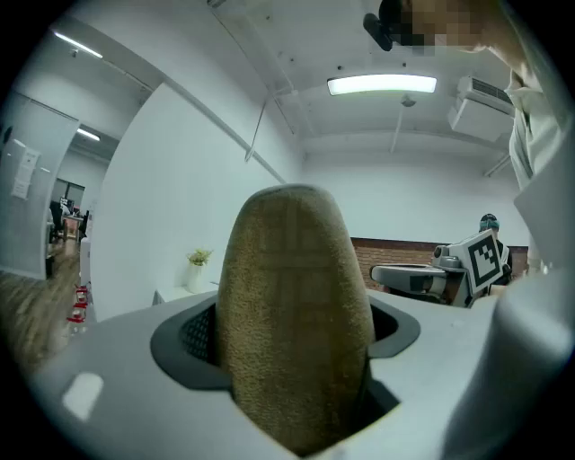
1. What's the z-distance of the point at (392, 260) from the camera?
The depth is 70.4 inches.
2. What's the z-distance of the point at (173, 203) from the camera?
The depth is 29.2 inches.
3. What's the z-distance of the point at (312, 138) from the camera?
The depth is 85.8 inches.
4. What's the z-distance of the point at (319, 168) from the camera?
The depth is 94.2 inches.
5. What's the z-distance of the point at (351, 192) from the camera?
The depth is 81.5 inches.
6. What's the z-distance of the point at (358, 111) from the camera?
The depth is 58.5 inches.
